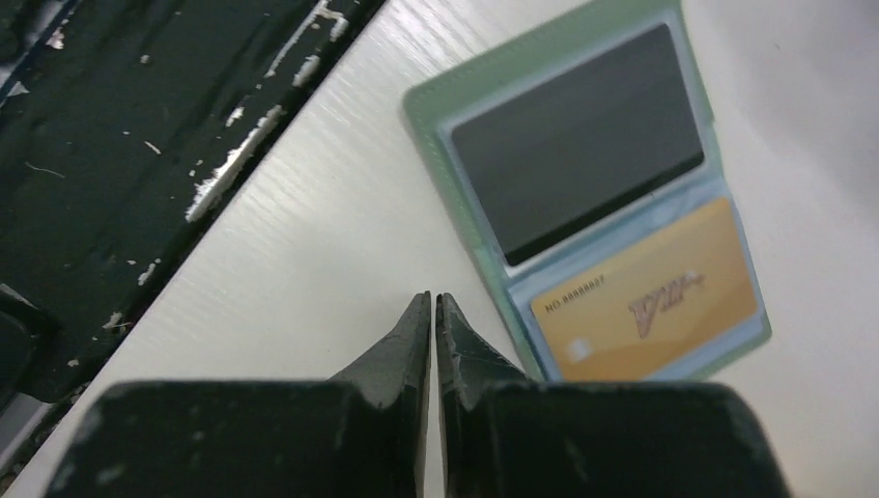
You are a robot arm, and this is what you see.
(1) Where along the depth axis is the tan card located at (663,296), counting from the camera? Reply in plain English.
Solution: From the viewpoint of this photo, the tan card located at (663,296) is 17.3 cm away.
